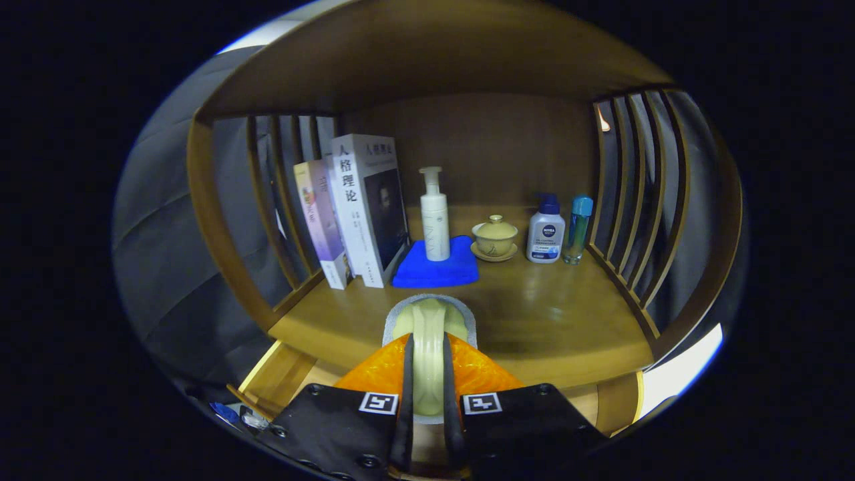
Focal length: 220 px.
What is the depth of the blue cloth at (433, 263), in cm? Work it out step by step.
Real size ≈ 13.0 cm
Opposite edges: (399, 267), (475, 259)
Apparent size = √((475 − 399)² + (267 − 259)²) = 76 px
Depth = focal length × real size ÷ apparent size = 220 × 13.0 ÷ 76 = 37.6 cm
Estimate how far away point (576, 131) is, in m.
0.290
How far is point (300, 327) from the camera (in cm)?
26.3
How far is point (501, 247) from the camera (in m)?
0.363
